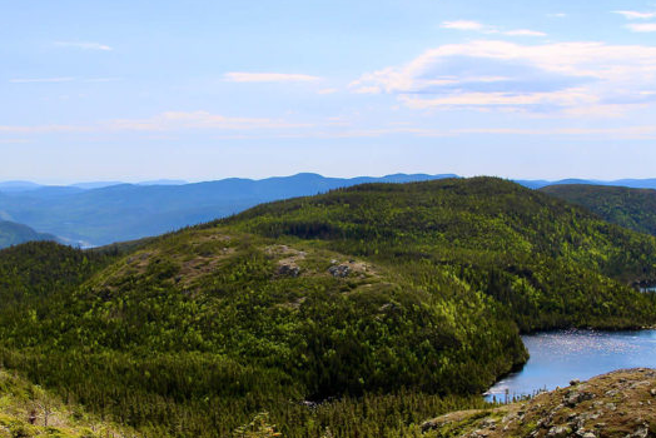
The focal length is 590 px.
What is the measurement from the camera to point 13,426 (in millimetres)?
31910

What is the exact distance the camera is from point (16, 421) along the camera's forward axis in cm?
3348

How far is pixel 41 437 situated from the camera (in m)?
31.1

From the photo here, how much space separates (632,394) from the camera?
76.0m

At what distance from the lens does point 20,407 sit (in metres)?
45.5

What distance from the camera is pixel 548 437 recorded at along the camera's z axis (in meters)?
70.5

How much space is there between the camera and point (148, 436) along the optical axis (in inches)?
3055

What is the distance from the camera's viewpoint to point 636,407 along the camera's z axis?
7220cm
